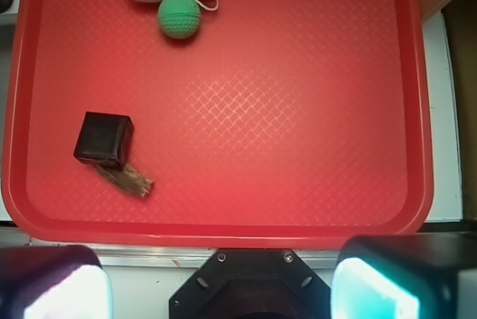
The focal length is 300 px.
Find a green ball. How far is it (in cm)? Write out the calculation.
Pixel: (180, 15)
Endpoints: (158, 16), (200, 16)
Apparent span = 200 - 158 = 42 px
True span: about 4.2 cm
Distance = focal length * true span / apparent span = 300 * 4.2 / 42 = 30.0 cm
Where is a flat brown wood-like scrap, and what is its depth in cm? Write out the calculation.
Pixel: (128, 177)
Endpoints: (117, 186), (131, 166)
Apparent span = sqrt((131 - 117)^2 + (186 - 166)^2) = 24 px
True span: about 2.4 cm
Distance = focal length * true span / apparent span = 300 * 2.4 / 24 = 30.0 cm
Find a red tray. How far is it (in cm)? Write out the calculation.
Pixel: (408, 115)
Endpoints: (8, 93), (427, 98)
Apparent span = sqrt((427 - 8)^2 + (98 - 93)^2) = 419 px
True span: about 42.1 cm
Distance = focal length * true span / apparent span = 300 * 42.1 / 419 = 30.1 cm
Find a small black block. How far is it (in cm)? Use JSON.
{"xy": [104, 138], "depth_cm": 27.2}
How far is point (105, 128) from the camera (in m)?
0.274
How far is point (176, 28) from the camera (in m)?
0.293
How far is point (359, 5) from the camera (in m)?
0.308
